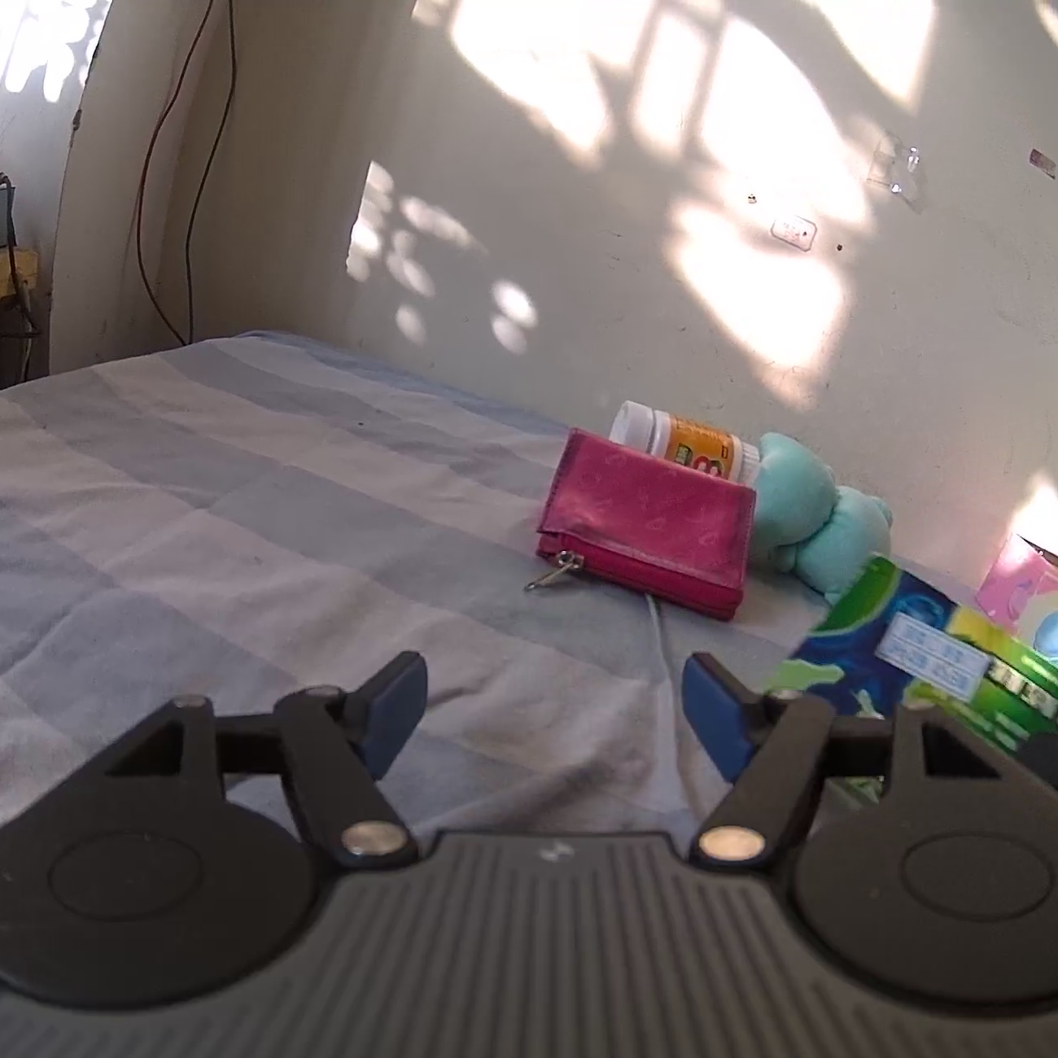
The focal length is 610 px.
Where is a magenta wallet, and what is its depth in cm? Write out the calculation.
Pixel: (636, 519)
Endpoints: (549, 493), (746, 557)
Size in pixels = sqrt((746 - 549)**2 + (557 - 493)**2) = 207 px
True size ~ 10.0 cm
Distance from the camera = focal length * true size / size in pixels = 610 * 10.0 / 207 = 29.5 cm
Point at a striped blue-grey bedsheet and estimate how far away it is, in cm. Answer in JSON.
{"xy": [242, 519], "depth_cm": 23.8}
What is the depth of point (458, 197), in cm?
44.9
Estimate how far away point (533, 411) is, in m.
0.513
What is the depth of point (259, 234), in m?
0.485
